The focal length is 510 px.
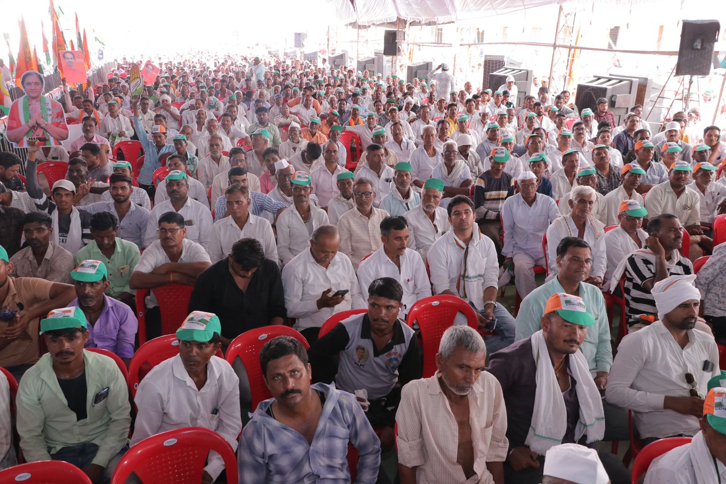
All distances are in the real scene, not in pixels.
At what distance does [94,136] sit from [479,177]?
607 centimetres

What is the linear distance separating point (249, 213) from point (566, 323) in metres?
3.23

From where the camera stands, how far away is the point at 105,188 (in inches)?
236

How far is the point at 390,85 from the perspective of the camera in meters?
19.2

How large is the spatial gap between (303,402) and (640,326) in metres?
2.86

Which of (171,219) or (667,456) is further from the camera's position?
(171,219)

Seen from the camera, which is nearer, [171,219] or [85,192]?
[171,219]

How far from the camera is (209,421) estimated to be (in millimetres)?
2814

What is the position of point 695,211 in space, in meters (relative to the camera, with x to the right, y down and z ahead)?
(3.72, -0.34, 5.74)

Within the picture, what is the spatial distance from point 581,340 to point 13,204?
5.38 meters

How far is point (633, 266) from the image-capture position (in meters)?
4.10

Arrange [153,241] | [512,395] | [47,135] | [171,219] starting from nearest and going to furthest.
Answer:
[512,395] → [171,219] → [153,241] → [47,135]

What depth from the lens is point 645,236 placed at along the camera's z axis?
4.75 m

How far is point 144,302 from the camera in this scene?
14.0 ft

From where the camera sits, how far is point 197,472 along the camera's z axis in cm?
237

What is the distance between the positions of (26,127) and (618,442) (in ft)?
22.7

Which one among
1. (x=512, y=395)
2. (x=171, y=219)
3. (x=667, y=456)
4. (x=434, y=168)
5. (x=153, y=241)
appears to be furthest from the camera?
(x=434, y=168)

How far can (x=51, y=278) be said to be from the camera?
4.04 metres

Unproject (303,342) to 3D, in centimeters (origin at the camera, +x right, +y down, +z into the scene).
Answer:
(-38, 64, 329)

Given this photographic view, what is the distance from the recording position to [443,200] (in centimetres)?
684

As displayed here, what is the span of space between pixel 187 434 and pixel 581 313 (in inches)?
78.3

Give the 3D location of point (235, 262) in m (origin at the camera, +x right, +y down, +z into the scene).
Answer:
(-0.91, 0.15, 3.68)

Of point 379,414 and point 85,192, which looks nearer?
point 379,414
